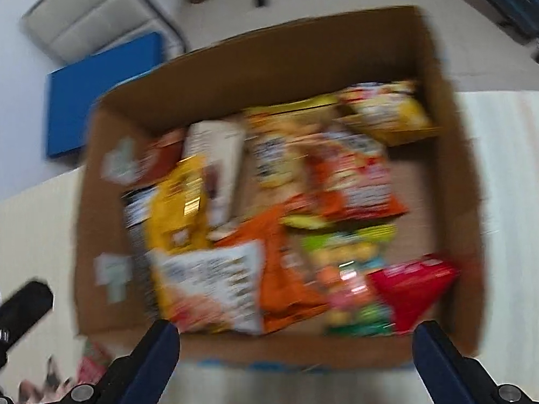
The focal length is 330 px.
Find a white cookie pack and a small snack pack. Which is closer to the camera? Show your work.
White cookie pack: pixel (211, 288), depth: about 24.6 cm
Small snack pack: pixel (92, 361), depth: about 34.2 cm
Comparison: 24.6 < 34.2
Closer to the camera: white cookie pack
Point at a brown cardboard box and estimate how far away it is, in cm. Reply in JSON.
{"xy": [459, 168], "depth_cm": 19.7}
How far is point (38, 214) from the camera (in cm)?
43.8
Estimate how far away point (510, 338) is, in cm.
22.5
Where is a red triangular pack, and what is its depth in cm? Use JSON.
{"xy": [410, 293], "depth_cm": 22.7}
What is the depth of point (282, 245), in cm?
26.5
